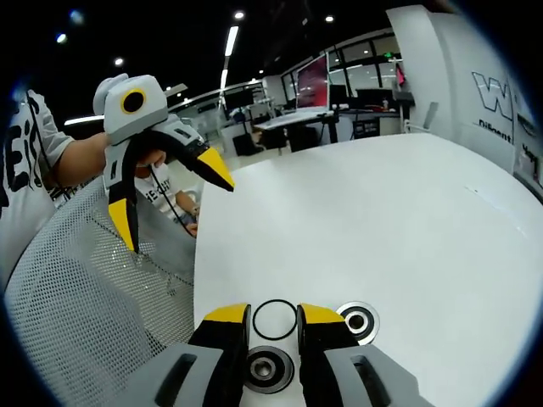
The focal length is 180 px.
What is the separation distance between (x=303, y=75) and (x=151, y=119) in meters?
0.745

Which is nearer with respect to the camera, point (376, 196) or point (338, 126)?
point (376, 196)

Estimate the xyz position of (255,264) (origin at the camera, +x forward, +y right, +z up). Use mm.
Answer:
(209, -22, -59)

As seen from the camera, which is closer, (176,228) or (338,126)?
(176,228)

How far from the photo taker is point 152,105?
12.6 centimetres

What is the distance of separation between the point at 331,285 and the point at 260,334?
8.4 cm

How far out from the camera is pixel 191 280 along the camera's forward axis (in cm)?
21.7

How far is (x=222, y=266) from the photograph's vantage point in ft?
0.704

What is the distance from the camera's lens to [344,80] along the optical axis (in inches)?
104.88

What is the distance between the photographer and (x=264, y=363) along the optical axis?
100mm

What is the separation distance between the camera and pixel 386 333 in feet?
0.349

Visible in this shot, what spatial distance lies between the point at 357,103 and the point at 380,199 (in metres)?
2.350

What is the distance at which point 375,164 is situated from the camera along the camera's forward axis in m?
0.372

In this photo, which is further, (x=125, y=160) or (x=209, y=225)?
(x=209, y=225)

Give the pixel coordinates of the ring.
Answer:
(276, 300)

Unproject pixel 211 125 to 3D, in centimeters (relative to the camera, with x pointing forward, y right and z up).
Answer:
(360.9, -143.6, 205.8)

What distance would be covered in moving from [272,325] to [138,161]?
239 millimetres

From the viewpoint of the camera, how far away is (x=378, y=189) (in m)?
0.285
